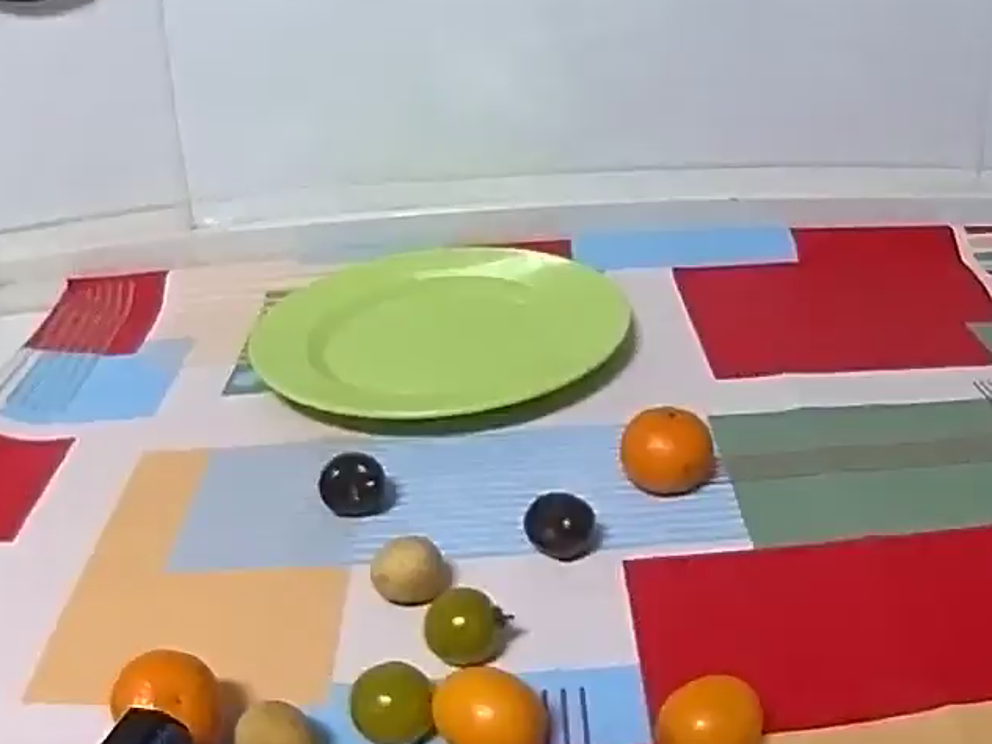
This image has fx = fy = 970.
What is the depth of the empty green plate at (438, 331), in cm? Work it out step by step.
Real span ≈ 22.3 cm
Edge pixels: (245, 344), (632, 326)
Span in pixels = sqrt((632 - 245)^2 + (344 - 326)^2) = 387 px
Depth = focal length * real span / span in pixels = 970 * 22.3 / 387 = 55.9 cm
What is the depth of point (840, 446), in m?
0.464
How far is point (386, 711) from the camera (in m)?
0.299
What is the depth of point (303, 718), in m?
0.296
